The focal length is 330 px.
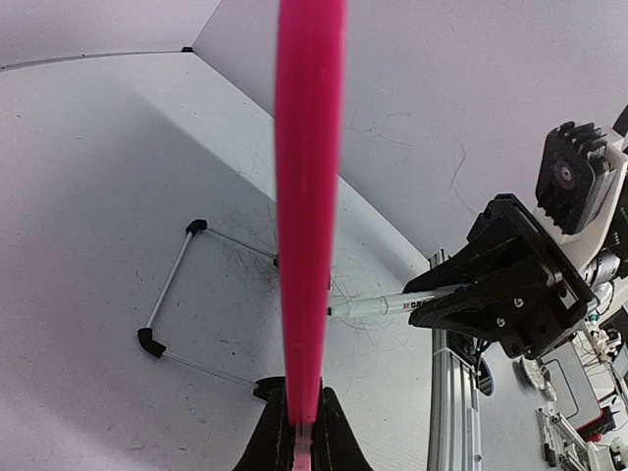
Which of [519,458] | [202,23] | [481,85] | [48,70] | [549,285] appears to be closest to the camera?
[549,285]

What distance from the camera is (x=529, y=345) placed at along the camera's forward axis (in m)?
0.170

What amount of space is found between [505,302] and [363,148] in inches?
21.70

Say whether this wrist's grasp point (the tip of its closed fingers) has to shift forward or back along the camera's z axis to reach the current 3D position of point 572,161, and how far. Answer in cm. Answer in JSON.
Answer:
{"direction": "forward", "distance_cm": 2.3}

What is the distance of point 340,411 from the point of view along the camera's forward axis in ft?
0.256

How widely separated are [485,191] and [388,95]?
0.286 m

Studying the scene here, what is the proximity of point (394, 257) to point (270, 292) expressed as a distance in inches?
12.79

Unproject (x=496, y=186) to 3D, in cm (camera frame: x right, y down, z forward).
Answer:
(40.2, -9.0, 62.5)

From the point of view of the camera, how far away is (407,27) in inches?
21.78

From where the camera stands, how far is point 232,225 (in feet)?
1.229

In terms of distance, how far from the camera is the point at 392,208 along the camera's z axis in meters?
0.707

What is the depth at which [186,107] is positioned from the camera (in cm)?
47.9

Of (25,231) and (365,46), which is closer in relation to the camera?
(25,231)

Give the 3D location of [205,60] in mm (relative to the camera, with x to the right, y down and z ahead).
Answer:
(-234, -394, 689)

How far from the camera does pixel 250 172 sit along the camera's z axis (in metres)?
0.473

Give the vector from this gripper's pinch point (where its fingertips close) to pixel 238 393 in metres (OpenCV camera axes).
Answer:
(-0.054, 0.081, 0.151)

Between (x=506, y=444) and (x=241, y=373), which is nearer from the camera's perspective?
(x=241, y=373)

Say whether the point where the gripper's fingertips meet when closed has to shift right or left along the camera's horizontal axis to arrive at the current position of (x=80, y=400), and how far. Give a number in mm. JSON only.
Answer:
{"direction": "left", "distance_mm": 146}

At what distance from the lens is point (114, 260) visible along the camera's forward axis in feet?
0.815

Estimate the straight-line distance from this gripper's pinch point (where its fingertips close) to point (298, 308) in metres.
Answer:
0.064

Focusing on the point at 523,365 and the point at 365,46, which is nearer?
the point at 365,46

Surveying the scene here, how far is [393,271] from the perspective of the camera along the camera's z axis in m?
0.559

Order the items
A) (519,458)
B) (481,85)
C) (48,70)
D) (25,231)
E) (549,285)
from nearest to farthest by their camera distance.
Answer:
1. (549,285)
2. (25,231)
3. (48,70)
4. (519,458)
5. (481,85)

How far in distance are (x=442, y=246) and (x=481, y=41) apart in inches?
17.68

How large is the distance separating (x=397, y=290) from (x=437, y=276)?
37.1 cm

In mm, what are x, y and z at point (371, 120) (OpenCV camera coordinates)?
(134, -223, 650)

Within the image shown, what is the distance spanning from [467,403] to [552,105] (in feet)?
1.919
